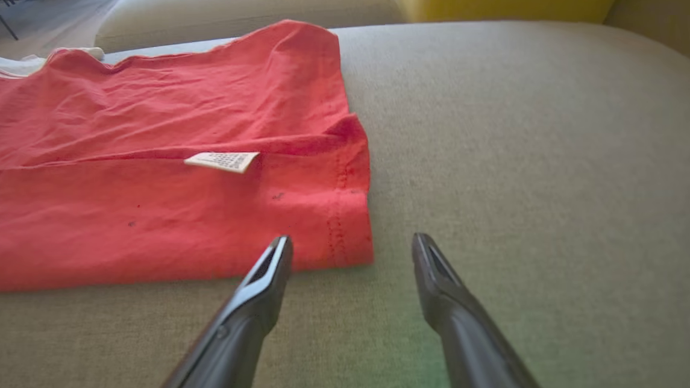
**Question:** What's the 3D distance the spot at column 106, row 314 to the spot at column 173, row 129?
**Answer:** Straight line: 10.8 centimeters.

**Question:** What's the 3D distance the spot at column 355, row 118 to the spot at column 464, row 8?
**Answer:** Straight line: 43.6 centimeters.

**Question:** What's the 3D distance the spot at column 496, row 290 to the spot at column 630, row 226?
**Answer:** Straight line: 8.5 centimeters.

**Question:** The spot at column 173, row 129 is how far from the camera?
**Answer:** 18.7 centimeters from the camera.

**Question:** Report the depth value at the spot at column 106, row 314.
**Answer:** 13.6 centimeters, roughly.

